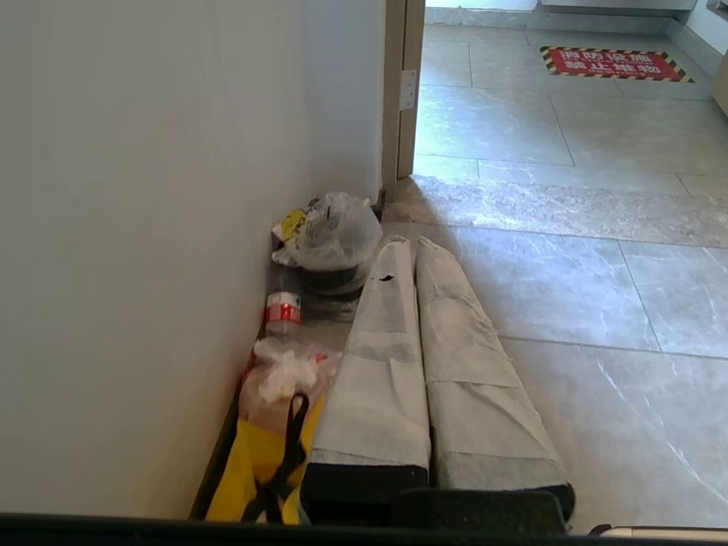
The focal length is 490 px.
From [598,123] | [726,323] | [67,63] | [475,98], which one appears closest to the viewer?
[67,63]

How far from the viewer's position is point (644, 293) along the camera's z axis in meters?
1.09

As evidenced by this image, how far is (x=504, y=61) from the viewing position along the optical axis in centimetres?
227.5

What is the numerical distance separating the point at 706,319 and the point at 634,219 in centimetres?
37.0

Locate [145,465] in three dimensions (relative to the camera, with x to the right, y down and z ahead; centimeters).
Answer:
(-24.9, 21.8, 55.0)

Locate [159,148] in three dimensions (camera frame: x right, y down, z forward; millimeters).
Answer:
(-218, -132, 521)

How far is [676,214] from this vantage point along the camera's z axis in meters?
1.33

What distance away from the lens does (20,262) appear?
35.0 cm

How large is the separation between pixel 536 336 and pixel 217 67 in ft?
2.50

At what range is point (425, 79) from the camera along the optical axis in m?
2.10

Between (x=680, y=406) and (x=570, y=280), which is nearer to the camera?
(x=680, y=406)

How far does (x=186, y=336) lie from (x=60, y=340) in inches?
9.13

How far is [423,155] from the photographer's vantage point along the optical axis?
5.198 ft

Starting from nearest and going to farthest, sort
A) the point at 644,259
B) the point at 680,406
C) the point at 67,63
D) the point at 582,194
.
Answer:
the point at 67,63, the point at 680,406, the point at 644,259, the point at 582,194

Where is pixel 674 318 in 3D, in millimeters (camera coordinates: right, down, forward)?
(659, 98, 1038)

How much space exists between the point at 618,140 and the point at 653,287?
77.2cm

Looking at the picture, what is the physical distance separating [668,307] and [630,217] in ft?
1.14

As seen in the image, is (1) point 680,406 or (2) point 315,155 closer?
(1) point 680,406

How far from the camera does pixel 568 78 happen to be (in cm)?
211.9

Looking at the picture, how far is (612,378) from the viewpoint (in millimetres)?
918

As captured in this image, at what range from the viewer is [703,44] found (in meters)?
2.24

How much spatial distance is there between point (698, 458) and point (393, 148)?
0.93 metres

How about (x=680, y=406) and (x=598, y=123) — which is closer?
(x=680, y=406)
